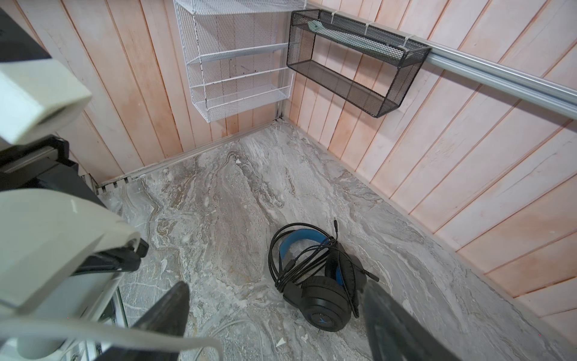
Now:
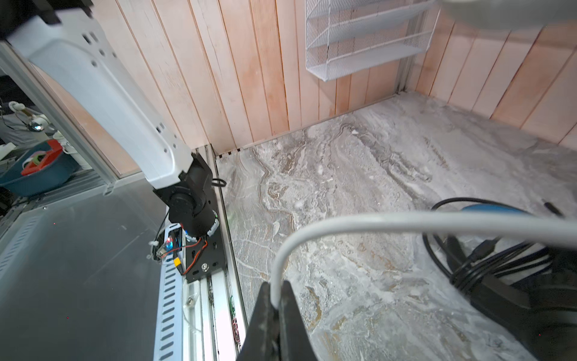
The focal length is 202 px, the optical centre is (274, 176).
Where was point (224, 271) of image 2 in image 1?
[112, 317]
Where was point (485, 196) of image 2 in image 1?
[309, 217]
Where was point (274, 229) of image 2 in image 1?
[162, 266]
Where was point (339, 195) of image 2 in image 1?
[219, 226]
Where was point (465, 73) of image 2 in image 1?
[314, 116]
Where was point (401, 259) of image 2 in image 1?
[255, 273]
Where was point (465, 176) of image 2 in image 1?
[303, 201]
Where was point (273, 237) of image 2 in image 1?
[160, 275]
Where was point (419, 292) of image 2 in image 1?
[262, 295]
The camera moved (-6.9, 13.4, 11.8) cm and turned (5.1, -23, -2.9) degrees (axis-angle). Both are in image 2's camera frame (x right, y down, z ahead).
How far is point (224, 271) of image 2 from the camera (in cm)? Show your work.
In image 1: (112, 317)
Lens distortion: small, but non-square pixels can throw off triangulation
Depth by eye ≈ 35.1 cm
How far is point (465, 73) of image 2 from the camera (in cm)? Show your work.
In image 1: (314, 116)
Lens distortion: small, but non-square pixels can throw off triangulation
Depth by eye ≈ 57.7 cm
